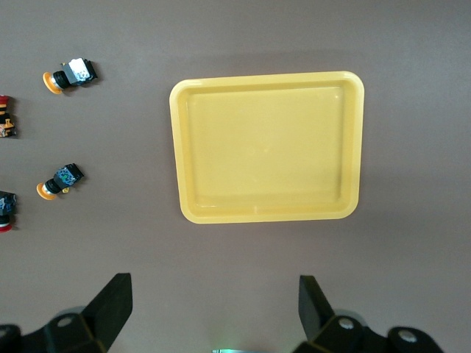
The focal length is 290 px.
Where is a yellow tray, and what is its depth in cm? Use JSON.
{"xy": [267, 145], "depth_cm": 53.3}
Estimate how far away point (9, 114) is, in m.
0.54
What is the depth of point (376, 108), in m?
0.51
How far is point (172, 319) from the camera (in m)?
0.64
